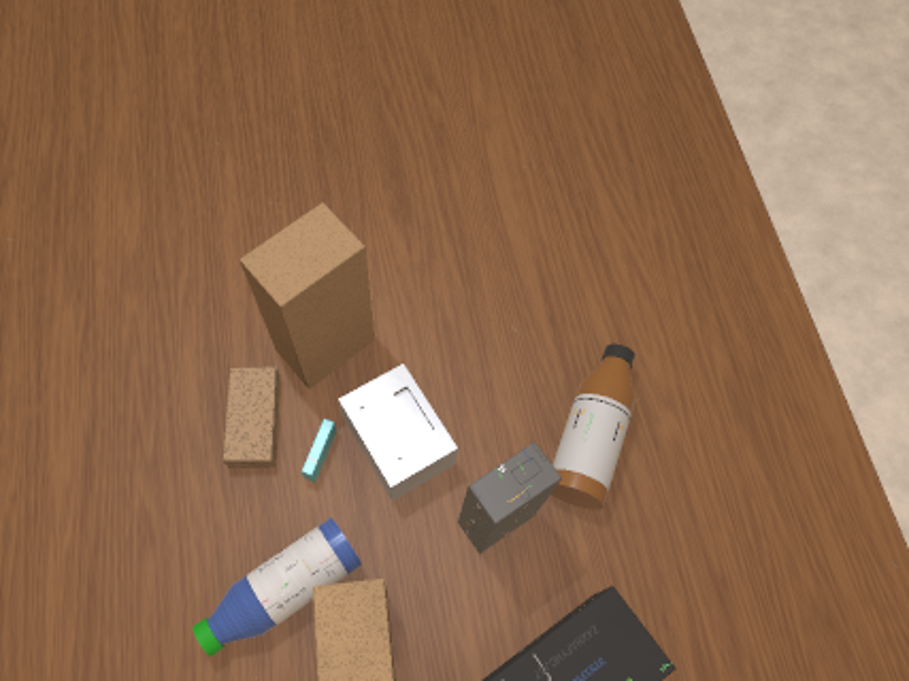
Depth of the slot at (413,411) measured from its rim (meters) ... 0.007
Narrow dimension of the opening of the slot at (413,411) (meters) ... 0.015
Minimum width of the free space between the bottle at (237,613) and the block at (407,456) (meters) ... 0.057
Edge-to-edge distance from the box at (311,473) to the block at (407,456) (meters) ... 0.011
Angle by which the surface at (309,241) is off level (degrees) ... 0
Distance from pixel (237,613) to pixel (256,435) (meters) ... 0.164
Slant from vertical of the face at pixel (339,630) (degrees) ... 90
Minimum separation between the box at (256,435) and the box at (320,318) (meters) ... 0.014
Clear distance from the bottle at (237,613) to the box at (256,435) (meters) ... 0.077
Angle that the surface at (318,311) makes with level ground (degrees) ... 90
